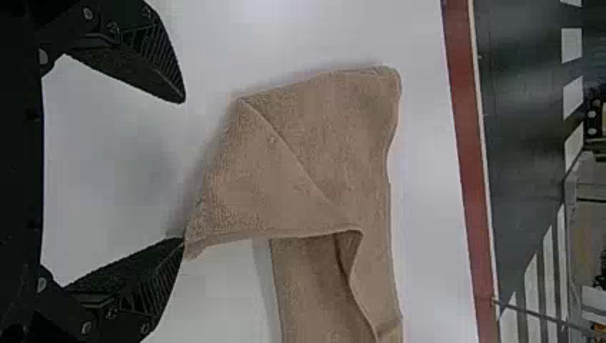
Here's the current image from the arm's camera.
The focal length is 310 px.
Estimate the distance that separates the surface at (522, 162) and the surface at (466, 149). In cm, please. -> 170.5 centimetres
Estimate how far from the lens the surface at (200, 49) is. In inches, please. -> 10.4 inches
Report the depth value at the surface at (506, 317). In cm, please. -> 335.2 centimetres
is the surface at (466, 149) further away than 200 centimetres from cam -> yes
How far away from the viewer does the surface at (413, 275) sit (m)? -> 0.479 metres
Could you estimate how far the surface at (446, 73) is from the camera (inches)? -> 20.8 inches
